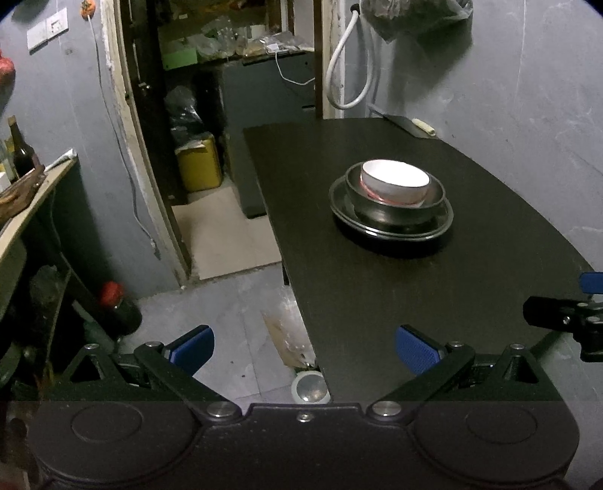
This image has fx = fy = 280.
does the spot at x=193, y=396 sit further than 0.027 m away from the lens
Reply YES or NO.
YES.
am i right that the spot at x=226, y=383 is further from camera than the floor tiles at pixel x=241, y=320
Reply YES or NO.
NO.
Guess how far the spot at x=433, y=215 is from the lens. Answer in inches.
12
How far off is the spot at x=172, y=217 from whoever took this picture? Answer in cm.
111
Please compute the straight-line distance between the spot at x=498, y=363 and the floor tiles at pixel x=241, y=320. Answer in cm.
113
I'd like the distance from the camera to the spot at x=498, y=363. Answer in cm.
7
